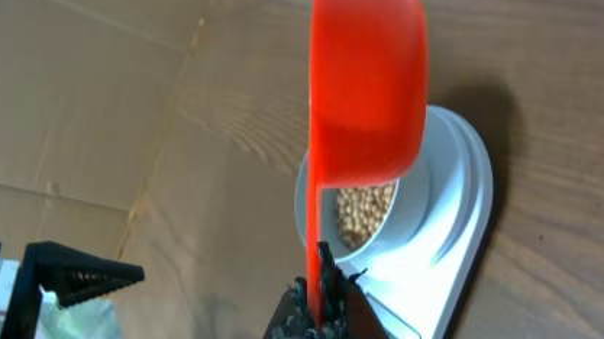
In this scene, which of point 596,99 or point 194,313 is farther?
point 194,313

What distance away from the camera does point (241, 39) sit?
0.822m

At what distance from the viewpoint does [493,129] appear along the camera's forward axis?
1.155 ft

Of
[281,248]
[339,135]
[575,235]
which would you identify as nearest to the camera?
[339,135]

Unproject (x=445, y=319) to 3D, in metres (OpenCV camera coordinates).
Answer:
(0.100, 0.105, 0.329)

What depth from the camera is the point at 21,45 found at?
894 millimetres

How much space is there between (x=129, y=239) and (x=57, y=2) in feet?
1.682

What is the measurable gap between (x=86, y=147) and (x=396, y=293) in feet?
2.745

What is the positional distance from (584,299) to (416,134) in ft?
0.789

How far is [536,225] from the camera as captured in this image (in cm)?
30.7

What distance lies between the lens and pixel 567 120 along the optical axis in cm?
30.7

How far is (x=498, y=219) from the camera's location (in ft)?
1.084

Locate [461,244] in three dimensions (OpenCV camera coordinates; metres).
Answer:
(0.110, 0.051, 0.324)

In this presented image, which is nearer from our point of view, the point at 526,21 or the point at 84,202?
the point at 526,21

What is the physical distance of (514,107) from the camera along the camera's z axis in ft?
1.120

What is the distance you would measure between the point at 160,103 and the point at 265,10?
0.391m

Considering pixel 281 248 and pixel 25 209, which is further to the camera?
pixel 25 209

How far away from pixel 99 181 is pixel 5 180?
0.571 feet

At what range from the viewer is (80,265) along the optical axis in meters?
0.369

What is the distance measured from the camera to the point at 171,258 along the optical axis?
0.823m

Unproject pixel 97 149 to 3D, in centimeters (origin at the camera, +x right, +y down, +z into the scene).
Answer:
(-43.5, -4.2, 100.7)

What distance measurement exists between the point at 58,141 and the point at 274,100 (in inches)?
21.92

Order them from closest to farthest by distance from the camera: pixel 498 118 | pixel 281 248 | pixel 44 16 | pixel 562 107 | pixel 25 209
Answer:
1. pixel 562 107
2. pixel 498 118
3. pixel 281 248
4. pixel 44 16
5. pixel 25 209
